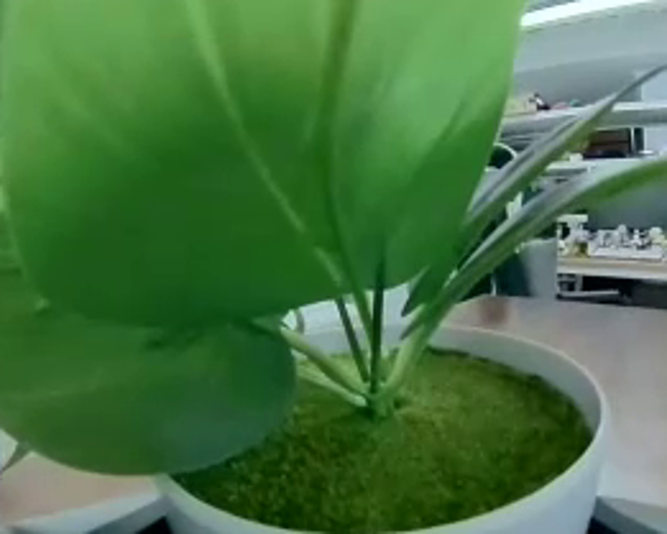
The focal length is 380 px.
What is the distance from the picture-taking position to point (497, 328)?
0.599 meters

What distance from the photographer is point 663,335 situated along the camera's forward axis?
48.5 centimetres

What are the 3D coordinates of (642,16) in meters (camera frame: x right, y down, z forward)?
(2.496, -2.243, 2.434)

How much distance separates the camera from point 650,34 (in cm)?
242.5

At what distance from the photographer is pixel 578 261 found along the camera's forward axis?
1876 mm

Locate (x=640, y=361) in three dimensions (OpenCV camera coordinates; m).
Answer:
(0.391, 0.112, 0.394)

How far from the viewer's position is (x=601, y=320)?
2.013 ft

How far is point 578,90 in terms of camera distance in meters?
3.388

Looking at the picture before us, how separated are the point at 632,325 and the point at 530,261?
852mm

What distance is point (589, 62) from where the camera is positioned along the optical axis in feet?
9.423

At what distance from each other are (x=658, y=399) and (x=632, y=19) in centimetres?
386.4

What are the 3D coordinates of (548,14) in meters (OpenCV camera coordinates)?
(1.418, -1.820, 2.255)

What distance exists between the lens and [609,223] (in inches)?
84.63

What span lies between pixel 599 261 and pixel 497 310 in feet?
5.063

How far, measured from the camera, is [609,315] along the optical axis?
0.646 meters
